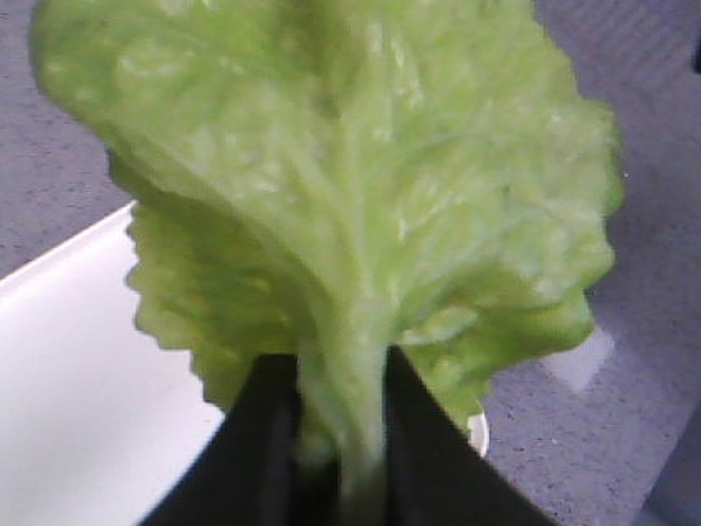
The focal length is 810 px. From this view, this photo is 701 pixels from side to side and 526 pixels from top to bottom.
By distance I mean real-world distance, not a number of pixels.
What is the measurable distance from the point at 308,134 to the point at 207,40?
0.024 metres

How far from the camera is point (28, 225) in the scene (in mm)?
495

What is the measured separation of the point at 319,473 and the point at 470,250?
0.121 ft

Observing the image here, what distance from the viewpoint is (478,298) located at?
12.6cm

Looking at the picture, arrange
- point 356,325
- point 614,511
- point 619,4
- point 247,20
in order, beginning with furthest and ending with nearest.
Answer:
point 619,4 > point 614,511 > point 247,20 > point 356,325

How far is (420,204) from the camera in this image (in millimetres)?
114

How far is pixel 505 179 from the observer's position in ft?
0.401

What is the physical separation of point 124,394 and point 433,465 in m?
0.397

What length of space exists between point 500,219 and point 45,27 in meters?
0.071

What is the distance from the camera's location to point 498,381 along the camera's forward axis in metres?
0.554

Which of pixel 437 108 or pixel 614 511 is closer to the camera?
pixel 437 108

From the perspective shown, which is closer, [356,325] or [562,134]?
[356,325]

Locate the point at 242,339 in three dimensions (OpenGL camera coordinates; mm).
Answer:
(-17, -12, -129)

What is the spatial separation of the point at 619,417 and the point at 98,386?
34.4cm

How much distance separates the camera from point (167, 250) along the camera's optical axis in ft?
0.423

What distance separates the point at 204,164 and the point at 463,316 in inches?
1.82

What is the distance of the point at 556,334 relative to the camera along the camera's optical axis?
0.131 meters

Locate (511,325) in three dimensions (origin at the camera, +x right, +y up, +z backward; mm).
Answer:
(25, -10, -130)

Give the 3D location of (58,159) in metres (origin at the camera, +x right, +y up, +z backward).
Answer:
(-0.192, 0.068, -0.529)

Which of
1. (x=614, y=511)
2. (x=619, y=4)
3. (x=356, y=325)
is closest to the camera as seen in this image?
(x=356, y=325)

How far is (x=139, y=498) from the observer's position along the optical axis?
0.432 metres

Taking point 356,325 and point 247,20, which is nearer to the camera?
point 356,325

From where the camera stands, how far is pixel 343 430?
0.103 meters
